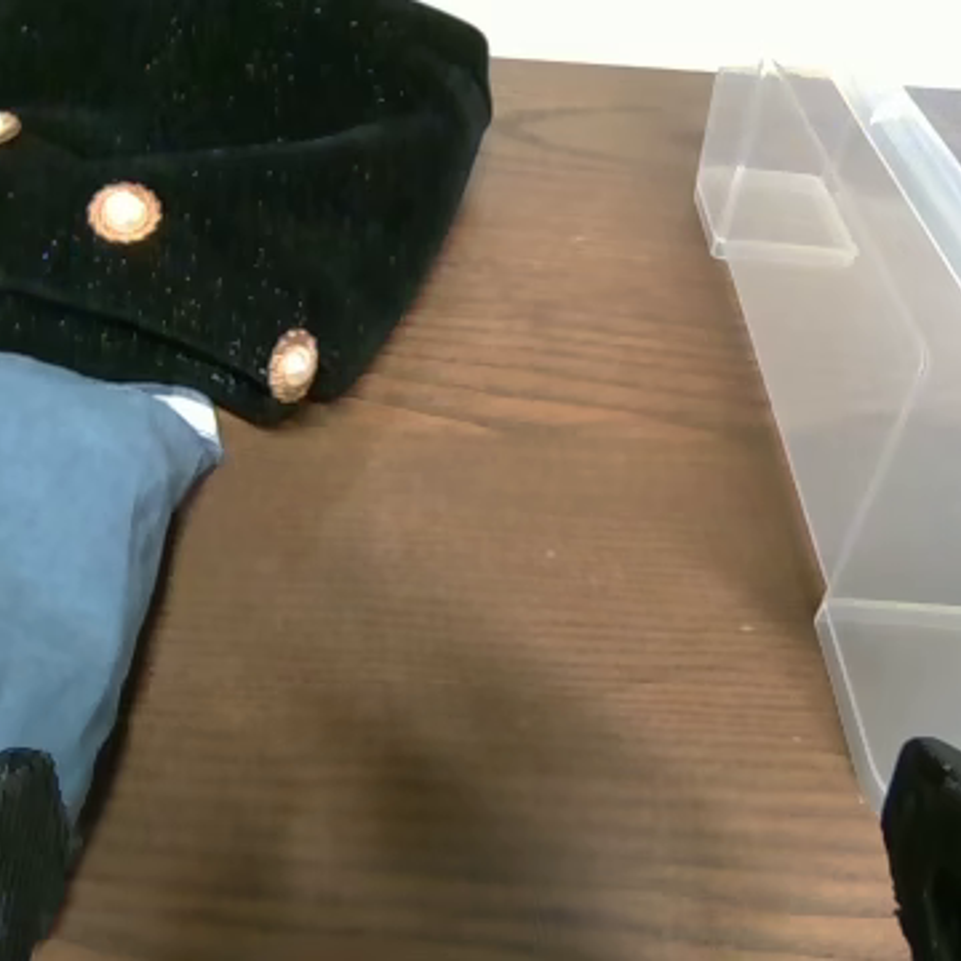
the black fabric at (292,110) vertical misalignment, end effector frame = Up: 52 millimetres
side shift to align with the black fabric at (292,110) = Left: 69 millimetres
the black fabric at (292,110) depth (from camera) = 366 millimetres
